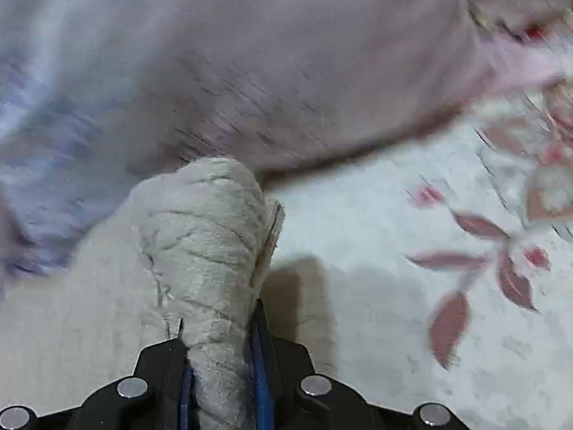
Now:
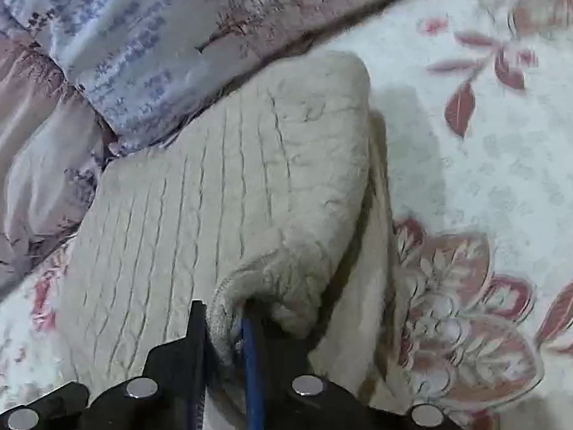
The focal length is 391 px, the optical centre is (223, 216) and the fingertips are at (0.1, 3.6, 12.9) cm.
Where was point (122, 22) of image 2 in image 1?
[52, 120]
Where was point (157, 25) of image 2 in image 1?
[91, 134]
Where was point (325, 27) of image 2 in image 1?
[289, 169]
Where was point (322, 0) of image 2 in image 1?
[295, 137]
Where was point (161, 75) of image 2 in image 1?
[86, 193]
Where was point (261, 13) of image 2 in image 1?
[216, 142]
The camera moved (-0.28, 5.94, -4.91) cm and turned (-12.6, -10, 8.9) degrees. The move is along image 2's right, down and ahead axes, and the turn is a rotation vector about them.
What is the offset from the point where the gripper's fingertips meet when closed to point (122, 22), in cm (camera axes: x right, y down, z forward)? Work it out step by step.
Same point in image 1: (52, 120)
Lens distortion: too large to triangulate
Depth ≈ 28.7 cm
Right of the camera ≈ -8.3 cm
Down from the camera ≈ -16.0 cm
From the fingertips = (right, down, depth) − fingertips = (-8.3, -16.0, 28.7) − (0.1, 3.6, 12.9) = (-8.4, -19.6, 15.8) cm
Would the fingertips close on that exact spot? no
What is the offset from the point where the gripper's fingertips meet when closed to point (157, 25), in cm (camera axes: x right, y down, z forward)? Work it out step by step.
Same point in image 1: (91, 134)
Lens distortion: too large to triangulate
Depth ≈ 28.8 cm
Right of the camera ≈ -5.4 cm
Down from the camera ≈ -15.5 cm
From the fingertips = (right, down, depth) − fingertips = (-5.4, -15.5, 28.8) − (0.1, 3.6, 12.9) = (-5.5, -19.1, 15.9) cm
Would the fingertips close on that exact spot? no
